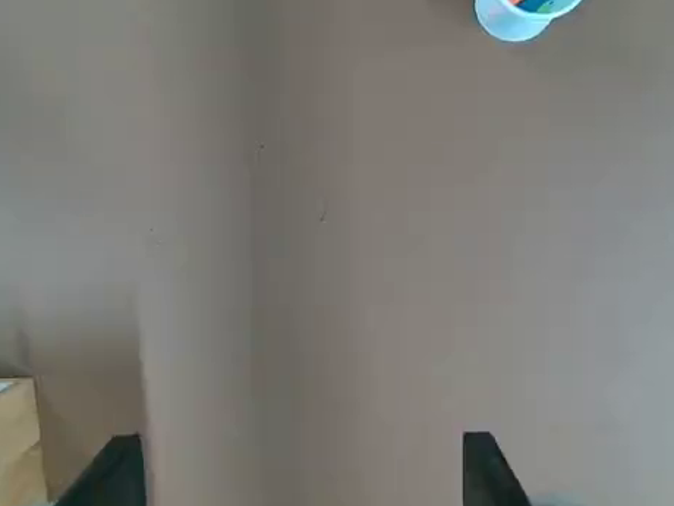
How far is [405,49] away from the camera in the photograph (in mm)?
587

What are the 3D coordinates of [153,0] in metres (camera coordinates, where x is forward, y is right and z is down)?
(0.602, -0.198, -0.272)

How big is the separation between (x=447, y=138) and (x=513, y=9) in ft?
0.479

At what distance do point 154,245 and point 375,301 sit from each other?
254mm

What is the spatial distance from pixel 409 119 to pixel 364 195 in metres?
0.093

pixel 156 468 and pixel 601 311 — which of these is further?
pixel 156 468

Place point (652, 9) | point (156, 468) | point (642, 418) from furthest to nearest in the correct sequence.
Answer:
point (156, 468)
point (642, 418)
point (652, 9)

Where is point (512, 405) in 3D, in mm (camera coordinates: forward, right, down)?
(622, 192, 166)

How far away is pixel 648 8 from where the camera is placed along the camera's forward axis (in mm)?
562

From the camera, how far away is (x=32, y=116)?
629mm

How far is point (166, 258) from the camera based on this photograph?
63.5 centimetres

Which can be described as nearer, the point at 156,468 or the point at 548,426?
the point at 548,426

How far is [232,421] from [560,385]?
367mm

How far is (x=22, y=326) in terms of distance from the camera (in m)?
0.660

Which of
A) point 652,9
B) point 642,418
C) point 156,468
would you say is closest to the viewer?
point 652,9

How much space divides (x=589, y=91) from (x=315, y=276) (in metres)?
0.345

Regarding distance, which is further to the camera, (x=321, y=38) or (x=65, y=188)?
(x=65, y=188)

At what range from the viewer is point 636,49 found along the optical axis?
56.8 cm

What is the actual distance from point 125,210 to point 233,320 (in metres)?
0.172

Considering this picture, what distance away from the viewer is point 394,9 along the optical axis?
583 mm

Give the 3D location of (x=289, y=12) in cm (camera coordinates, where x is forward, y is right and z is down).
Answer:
(59.2, -5.0, -25.4)

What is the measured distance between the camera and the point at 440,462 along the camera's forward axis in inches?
25.05

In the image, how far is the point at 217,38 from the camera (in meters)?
0.601
